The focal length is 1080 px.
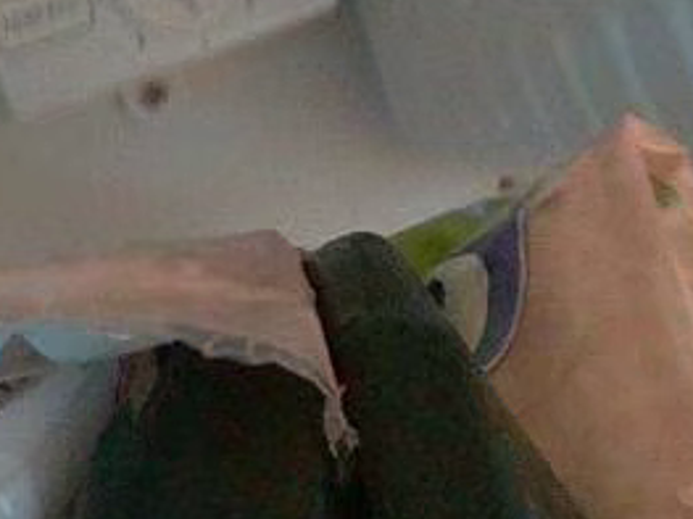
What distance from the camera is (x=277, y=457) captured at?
6.6 cm

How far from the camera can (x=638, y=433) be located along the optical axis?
0.081m

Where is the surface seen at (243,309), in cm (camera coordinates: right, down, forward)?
(-0.7, 0.4, 7.6)

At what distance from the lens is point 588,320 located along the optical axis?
87mm

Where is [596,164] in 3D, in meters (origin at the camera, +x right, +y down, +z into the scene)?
(0.021, -0.008, 0.095)

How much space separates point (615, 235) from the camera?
0.289ft

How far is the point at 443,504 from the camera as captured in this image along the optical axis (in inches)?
2.54

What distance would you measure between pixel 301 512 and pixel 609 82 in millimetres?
144

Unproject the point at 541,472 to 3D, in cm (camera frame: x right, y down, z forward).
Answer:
(1.2, 1.4, 7.2)

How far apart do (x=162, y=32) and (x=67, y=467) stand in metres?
0.179

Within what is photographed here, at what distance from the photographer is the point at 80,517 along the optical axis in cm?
7.4

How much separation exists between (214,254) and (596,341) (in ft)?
0.100

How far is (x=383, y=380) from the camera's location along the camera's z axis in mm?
73

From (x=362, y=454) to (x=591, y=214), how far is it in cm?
3.4

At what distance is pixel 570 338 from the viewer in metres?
0.087

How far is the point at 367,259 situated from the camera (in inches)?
3.56
